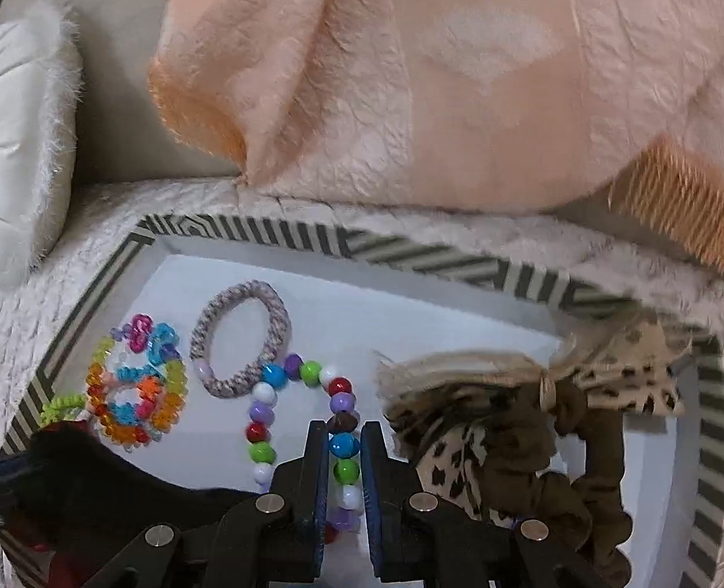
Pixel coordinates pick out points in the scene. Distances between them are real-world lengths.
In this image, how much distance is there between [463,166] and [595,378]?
128 millimetres

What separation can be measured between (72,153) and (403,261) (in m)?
0.345

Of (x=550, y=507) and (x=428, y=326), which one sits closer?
(x=550, y=507)

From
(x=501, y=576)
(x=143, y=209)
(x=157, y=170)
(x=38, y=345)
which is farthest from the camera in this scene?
(x=157, y=170)

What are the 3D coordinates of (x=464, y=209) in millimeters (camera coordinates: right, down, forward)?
(62, -52, 207)

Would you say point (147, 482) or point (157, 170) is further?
point (157, 170)

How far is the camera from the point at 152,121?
308 millimetres

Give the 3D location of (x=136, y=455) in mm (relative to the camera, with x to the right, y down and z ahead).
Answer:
(-112, 78, 138)

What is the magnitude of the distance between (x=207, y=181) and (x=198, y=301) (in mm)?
190

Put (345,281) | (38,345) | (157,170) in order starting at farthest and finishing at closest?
(157,170)
(38,345)
(345,281)

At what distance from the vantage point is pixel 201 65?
0.181m

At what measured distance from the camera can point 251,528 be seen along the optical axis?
0.200ft

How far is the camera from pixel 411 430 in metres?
0.125

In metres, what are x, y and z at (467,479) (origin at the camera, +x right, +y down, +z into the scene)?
(0.037, 0.062, 0.108)

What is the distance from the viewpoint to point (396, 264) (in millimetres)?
160

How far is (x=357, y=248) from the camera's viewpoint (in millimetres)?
162

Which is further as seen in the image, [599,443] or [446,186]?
[446,186]

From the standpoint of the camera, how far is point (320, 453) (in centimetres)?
9.5

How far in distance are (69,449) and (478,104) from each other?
249 millimetres

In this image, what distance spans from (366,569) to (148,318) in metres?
0.171

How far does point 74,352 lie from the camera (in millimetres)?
165

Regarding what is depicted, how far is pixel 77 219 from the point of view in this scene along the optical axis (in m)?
0.337

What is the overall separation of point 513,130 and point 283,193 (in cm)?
16.5
